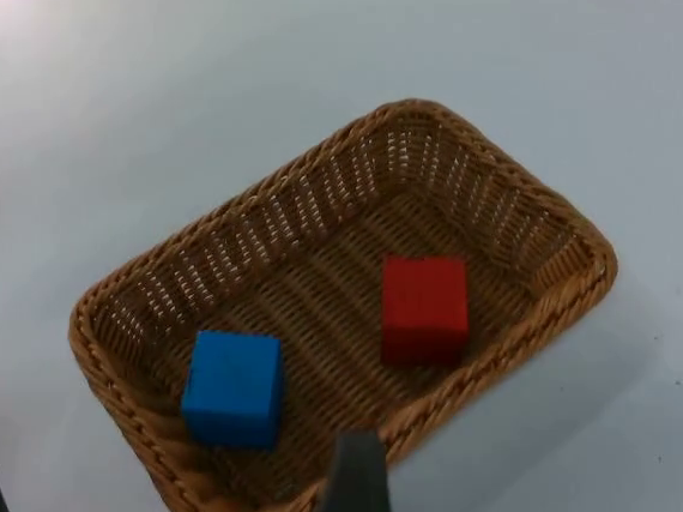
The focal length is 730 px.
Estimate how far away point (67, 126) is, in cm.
60.5
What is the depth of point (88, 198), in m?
0.563
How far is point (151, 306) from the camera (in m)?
0.470
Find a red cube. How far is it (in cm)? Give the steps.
Pixel: (423, 308)
Opposite edges: (425, 258), (425, 365)
Apparent size = 365 - 258 = 107 px
True size: about 6.7 cm
Distance from the camera = focal length * true size / apparent size = 730 * 6.7 / 107 = 45.7 cm
